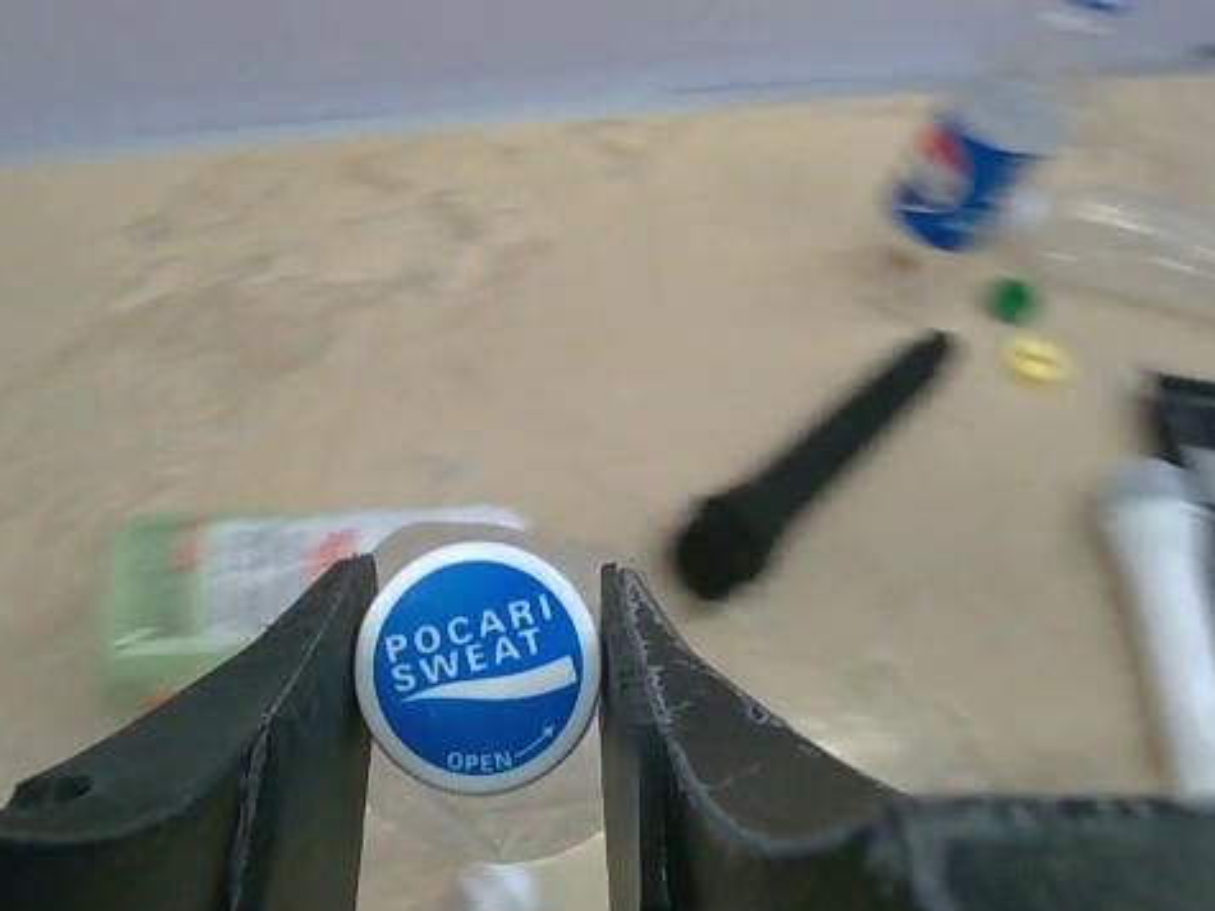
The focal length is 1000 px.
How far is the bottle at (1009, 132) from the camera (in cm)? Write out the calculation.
Actual size ≈ 5.6 cm
Endpoints: (956, 89), (1042, 158)
Size in pixels = √((1042 - 956)² + (158 - 89)²) = 110 px
Distance from the camera = focal length · actual size / size in pixels = 1000 · 5.6 / 110 = 50.9 cm
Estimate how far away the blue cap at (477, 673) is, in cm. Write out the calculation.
Actual size ≈ 2.8 cm
Endpoints: (477, 543), (477, 792)
Size in pixels = 792 - 543 = 249 px
Distance from the camera = focal length · actual size / size in pixels = 1000 · 2.8 / 249 = 11.2 cm
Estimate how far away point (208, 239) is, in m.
0.58
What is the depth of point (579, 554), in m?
0.51
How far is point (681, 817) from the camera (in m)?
0.07
